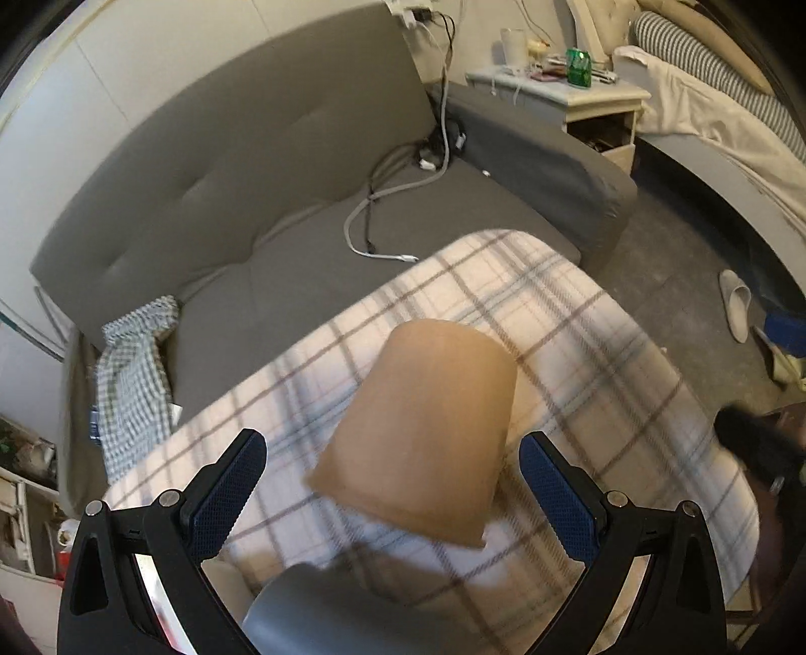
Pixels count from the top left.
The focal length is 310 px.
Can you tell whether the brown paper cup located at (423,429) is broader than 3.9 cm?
Yep.
